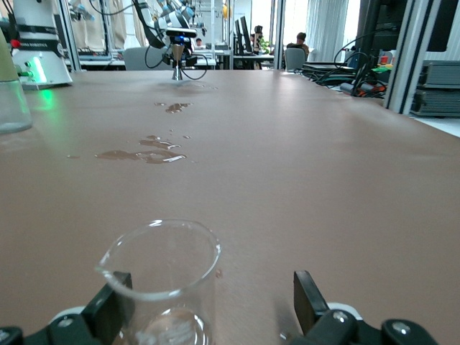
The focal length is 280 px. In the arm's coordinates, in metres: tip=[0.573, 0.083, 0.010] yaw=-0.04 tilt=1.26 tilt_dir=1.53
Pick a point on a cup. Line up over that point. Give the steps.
Cup: at (169, 256)
Where the gripper would land: (213, 298)
Offset right in the image ≈ -0.029 m
Offset up in the image ≈ 0.017 m
Image right, in the arm's axes = (cos(yaw), sin(yaw)) = (cos(-0.04), sin(-0.04)) = (0.999, -0.040)
Image up, in the arm's axes = (-sin(yaw), cos(yaw)) = (0.040, 0.999)
Move = offset right × image right + offset up × image up = -0.029 × (0.999, -0.040) + 0.017 × (0.040, 0.999) = (-0.028, 0.018) m
Goal = tip + move = (0.573, 0.083) + (-0.028, 0.018) = (0.545, 0.101) m
Distance to move = √((-0.028)² + 0.018²) = 0.033 m
Already lined up (within 0.02 m)? 0.033 ≥ 0.02, so no
